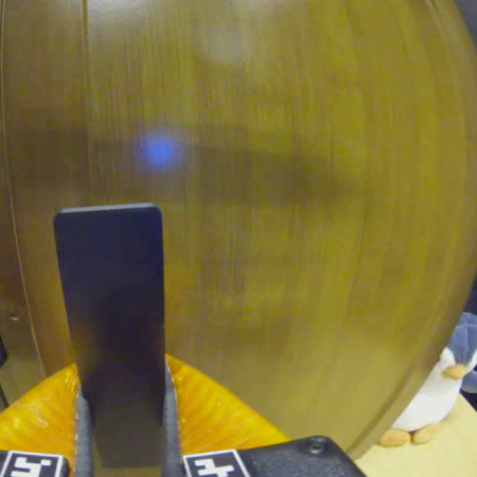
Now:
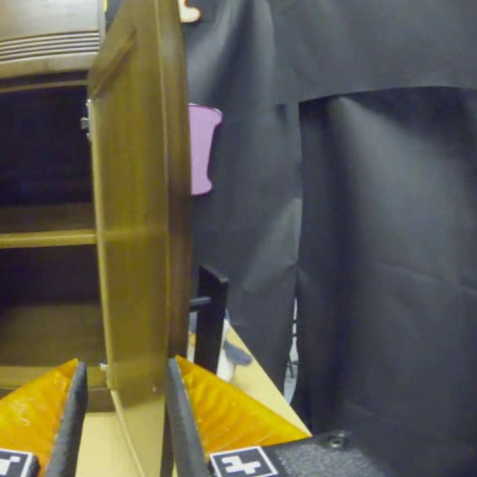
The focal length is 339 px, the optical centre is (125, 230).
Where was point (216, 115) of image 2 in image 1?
hidden
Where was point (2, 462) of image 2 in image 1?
on the gripper
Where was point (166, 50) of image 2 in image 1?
moved
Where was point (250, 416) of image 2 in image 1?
on the gripper
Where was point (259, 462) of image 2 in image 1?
on the gripper
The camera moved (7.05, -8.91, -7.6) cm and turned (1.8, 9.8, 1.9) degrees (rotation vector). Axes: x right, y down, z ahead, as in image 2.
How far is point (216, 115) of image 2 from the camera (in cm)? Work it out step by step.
Match in image 1: hidden, so can't triangulate
Estimated depth ≈ 103.2 cm
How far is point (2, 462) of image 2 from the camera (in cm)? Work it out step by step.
Match in image 1: it moves with the camera, so can't triangulate
Estimated depth ≈ 6.3 cm
